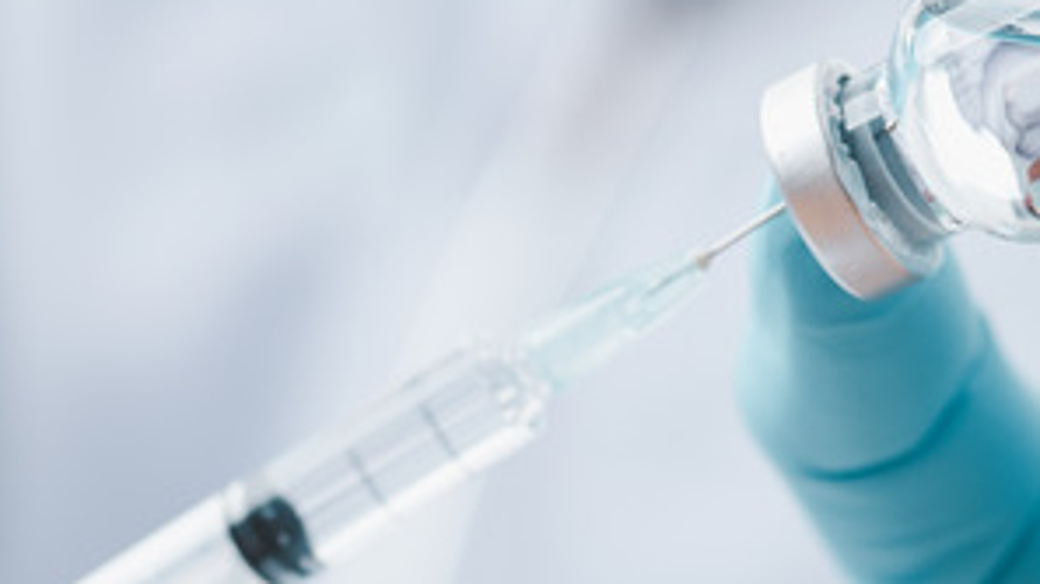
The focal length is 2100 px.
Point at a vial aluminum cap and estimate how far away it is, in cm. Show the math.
Position in the image: (828, 183)
Edges: (782, 78), (873, 295)
Apparent size = sqrt((873 - 782)^2 + (295 - 78)^2) = 235 px
True size: about 2.0 cm
Distance from the camera = focal length * true size / apparent size = 2100 * 2.0 / 235 = 17.9 cm
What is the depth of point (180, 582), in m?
0.222
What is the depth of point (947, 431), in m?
0.222
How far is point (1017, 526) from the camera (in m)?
0.231
